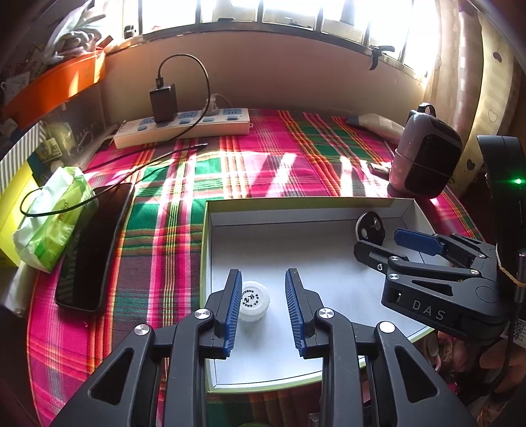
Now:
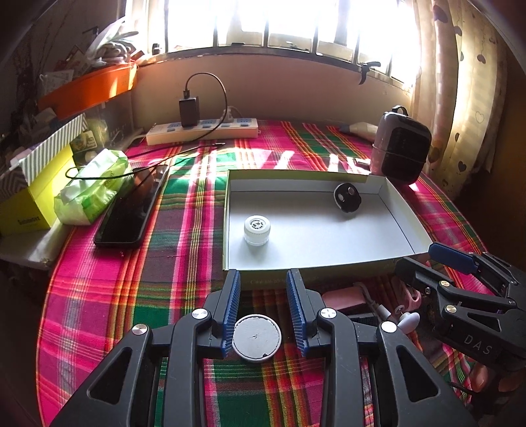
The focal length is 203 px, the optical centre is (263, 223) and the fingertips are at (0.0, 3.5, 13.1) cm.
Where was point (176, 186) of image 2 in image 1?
[141, 216]
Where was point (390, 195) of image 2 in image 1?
[417, 221]
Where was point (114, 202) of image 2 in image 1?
[71, 242]
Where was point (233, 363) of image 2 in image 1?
out of view
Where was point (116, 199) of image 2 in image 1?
[73, 238]
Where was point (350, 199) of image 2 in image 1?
[375, 236]
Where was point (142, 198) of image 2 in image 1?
[100, 238]
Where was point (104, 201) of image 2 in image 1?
[60, 242]
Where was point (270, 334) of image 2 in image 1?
out of view
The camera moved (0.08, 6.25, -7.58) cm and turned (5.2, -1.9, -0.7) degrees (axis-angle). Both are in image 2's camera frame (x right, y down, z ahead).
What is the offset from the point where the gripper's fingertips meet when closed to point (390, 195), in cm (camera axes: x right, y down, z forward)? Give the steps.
Same point in image 1: (417, 221)
Lens distortion: too large to triangulate
Estimated depth ≈ 26.3 cm
Right of the camera ≈ 19.4 cm
Down from the camera ≈ -4.2 cm
Offset = (right, down, depth) − fingertips = (19.4, -4.2, 26.3) − (0.0, 3.5, 13.1) = (19.4, -7.7, 13.2) cm
Between the fingers? no
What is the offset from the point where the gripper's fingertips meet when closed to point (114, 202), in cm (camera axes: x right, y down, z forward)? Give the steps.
Same point in image 1: (71, 242)
Lens distortion: too large to triangulate
Estimated depth ≈ 23.2 cm
Right of the camera ≈ -21.2 cm
Down from the camera ≈ -2.9 cm
Offset = (right, down, depth) − fingertips = (-21.2, -2.9, 23.2) − (0.0, 3.5, 13.1) = (-21.2, -6.4, 10.1) cm
Between the fingers? no
